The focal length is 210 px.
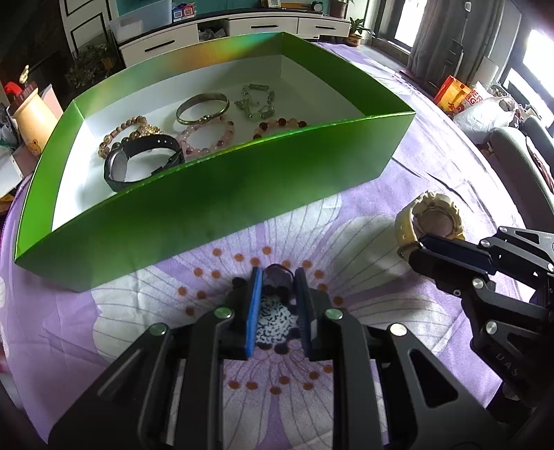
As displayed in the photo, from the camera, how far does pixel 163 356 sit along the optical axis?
0.175ft

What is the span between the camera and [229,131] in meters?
0.185

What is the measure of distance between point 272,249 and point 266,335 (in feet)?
0.182

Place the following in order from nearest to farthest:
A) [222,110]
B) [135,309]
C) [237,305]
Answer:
1. [237,305]
2. [135,309]
3. [222,110]

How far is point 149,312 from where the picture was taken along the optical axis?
0.112 m

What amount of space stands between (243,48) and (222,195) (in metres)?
0.216

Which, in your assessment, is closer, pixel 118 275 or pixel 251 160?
pixel 251 160

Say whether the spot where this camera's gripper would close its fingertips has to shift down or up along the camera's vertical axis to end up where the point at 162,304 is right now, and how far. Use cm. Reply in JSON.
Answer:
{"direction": "down", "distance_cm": 2.1}

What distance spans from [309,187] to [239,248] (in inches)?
2.36

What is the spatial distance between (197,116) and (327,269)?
0.648ft

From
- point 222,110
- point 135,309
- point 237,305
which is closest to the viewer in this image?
point 237,305

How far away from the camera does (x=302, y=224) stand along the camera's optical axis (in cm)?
14.8

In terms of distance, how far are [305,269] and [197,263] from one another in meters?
0.070

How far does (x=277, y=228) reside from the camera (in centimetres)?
14.6

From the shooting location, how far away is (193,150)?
6.83 inches

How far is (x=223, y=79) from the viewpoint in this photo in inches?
8.67

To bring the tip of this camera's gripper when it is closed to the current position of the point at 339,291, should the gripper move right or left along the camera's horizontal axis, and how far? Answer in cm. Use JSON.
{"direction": "right", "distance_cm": 4.0}

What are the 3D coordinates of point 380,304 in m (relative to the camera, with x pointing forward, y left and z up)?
(0.123, -0.070, -0.057)

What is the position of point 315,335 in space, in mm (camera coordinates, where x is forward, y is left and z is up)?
(72, -15, -44)

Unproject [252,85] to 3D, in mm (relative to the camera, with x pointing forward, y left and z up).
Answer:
(226, 30, 166)

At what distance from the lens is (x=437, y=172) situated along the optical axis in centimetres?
18.5

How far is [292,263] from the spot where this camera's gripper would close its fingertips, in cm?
1.3

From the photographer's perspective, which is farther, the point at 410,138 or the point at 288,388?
the point at 410,138

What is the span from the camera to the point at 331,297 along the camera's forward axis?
0.410 ft

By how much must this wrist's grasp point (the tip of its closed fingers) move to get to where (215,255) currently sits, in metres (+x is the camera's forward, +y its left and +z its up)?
(0.004, 0.040, 0.011)

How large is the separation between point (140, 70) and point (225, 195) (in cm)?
20.8

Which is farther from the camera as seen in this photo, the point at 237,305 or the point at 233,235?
the point at 233,235
